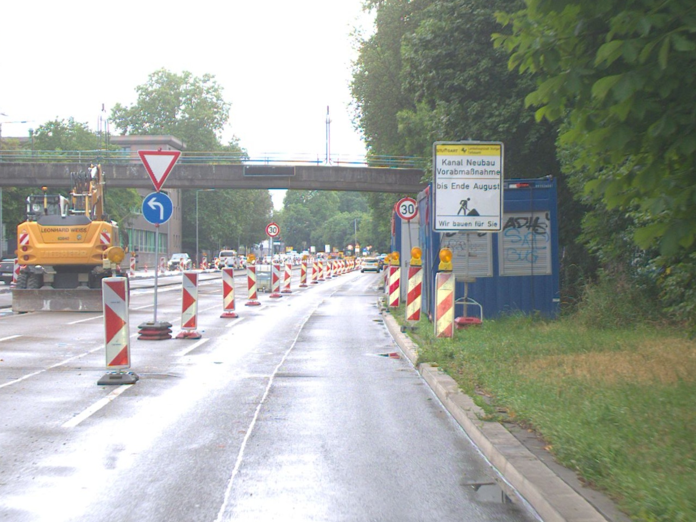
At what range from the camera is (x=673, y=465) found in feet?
38.8

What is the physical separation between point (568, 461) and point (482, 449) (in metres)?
3.38

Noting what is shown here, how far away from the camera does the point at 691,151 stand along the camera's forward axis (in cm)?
1244

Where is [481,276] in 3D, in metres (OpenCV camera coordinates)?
(2.56, 0.30, 35.87)

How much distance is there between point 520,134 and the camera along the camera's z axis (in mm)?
41155

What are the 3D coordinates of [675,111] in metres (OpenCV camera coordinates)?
(2.09, -0.95, 11.96)

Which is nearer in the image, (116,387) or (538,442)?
(538,442)

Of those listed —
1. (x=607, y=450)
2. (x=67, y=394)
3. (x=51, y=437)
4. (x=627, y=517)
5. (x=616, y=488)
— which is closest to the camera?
(x=627, y=517)

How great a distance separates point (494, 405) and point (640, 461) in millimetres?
5763

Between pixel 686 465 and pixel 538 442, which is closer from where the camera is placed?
pixel 686 465

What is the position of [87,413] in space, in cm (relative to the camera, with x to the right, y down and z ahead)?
(-255, 148, 1820)

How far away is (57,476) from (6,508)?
1.52m

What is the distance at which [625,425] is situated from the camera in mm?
13699

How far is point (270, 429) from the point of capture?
16.6m

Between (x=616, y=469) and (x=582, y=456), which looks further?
(x=582, y=456)

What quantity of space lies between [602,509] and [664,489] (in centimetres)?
68

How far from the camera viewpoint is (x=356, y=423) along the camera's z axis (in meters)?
17.3

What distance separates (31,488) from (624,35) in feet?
16.4

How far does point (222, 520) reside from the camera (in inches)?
435

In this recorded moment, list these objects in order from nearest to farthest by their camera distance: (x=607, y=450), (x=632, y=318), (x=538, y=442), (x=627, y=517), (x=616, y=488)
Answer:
(x=627, y=517) < (x=616, y=488) < (x=607, y=450) < (x=538, y=442) < (x=632, y=318)

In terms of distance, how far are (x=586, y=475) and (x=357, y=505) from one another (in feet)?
5.35

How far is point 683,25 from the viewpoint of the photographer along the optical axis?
452 inches

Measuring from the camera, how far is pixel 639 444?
12946mm
